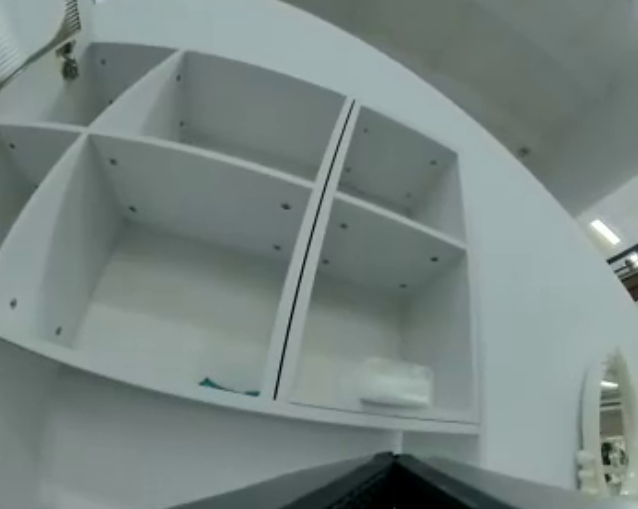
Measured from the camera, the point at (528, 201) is 1.17 m away.
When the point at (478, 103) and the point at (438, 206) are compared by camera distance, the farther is the point at (478, 103).
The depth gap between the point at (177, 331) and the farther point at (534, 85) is 2.42 m.
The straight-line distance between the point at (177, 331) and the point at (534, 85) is 4.72 m.
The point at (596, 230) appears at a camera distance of 3.26 m.
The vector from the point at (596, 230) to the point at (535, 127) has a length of 2.04 m.
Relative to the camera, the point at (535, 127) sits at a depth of 3.36 m.
